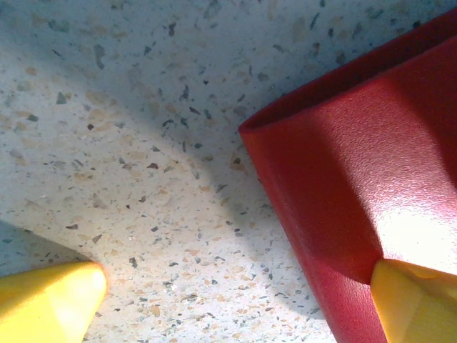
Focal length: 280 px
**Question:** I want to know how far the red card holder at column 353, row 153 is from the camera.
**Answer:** ~68 mm

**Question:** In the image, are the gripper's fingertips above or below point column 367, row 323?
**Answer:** above

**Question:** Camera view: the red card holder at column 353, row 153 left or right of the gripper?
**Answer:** right

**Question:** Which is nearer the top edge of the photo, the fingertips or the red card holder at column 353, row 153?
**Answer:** the red card holder at column 353, row 153

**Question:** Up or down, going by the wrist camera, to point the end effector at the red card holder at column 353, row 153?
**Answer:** up

